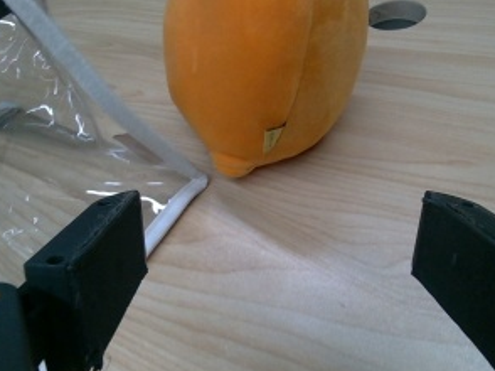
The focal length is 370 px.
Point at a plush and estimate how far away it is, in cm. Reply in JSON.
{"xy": [265, 53], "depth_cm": 15.3}
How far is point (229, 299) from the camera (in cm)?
18.5
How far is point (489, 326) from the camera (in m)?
0.075
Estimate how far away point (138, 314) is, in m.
0.191
